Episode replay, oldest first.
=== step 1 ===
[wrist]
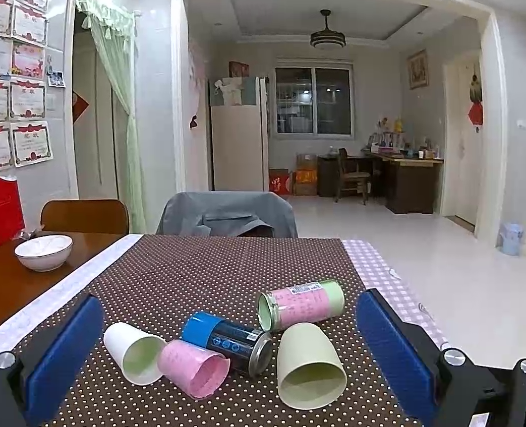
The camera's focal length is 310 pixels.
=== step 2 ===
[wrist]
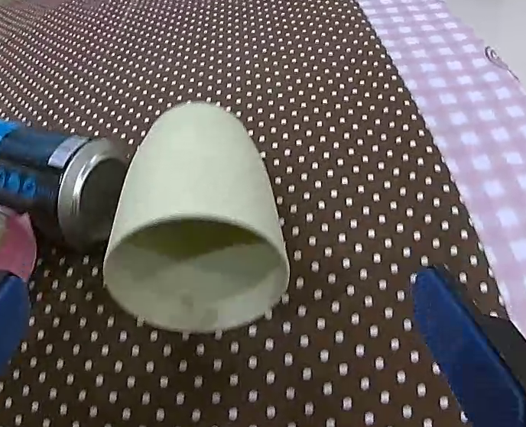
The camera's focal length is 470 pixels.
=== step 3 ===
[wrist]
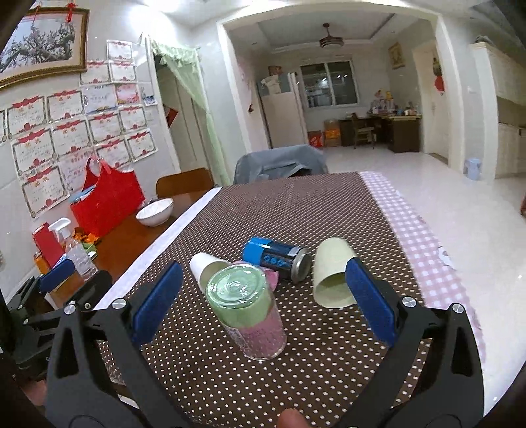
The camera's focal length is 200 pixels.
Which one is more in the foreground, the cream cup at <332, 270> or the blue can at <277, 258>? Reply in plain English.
The nearer one is the cream cup.
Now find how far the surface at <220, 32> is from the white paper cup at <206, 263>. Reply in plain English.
approx 276.7 centimetres
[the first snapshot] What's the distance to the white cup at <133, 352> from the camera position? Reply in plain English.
The white cup at <133, 352> sits about 34.4 centimetres away.
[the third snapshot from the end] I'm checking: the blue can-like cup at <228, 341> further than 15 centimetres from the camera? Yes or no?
Yes
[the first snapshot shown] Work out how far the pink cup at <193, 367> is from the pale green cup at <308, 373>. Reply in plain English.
14.9 centimetres
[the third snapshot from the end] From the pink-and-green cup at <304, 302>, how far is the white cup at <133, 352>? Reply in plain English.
It's about 26.1 centimetres.
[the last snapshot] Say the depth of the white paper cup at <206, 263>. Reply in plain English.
It's roughly 33.0 centimetres from the lens.
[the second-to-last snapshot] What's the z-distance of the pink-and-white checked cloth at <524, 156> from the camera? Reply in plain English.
The camera is 27.6 centimetres from the pink-and-white checked cloth at <524, 156>.
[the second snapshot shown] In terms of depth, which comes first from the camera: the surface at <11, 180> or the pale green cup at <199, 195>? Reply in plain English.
The pale green cup at <199, 195>, by the look of it.
